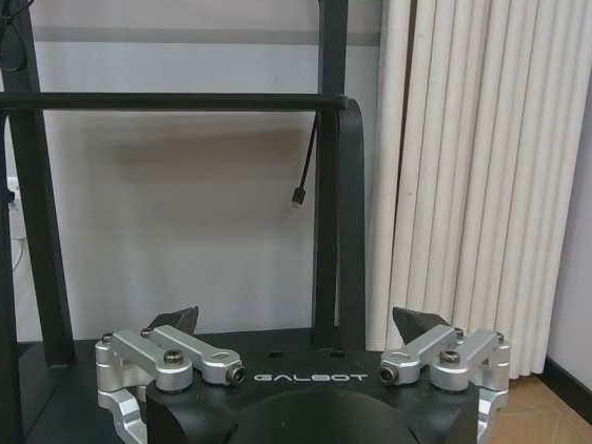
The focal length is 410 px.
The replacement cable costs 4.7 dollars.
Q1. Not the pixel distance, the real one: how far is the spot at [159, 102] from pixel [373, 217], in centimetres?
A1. 44.2 centimeters

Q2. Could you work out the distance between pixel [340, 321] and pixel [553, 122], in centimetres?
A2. 53.1 centimeters

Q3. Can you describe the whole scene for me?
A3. A gripper with silver linkages and dark fingertips is in the foreground, facing a black frame that stands against a pale wall. A cable with a plug on its end hangs from the frame. To the right is a cream-coloured, vertically ribbed panel or folding screen, with a bit of brown floor beside it.

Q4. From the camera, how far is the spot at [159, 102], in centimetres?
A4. 52.6 centimeters

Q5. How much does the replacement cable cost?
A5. 4.7 dollars

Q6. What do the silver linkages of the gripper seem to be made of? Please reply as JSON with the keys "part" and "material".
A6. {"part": "silver gripper linkages", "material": "metal"}

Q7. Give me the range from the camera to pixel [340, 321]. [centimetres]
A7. 64.9 centimeters

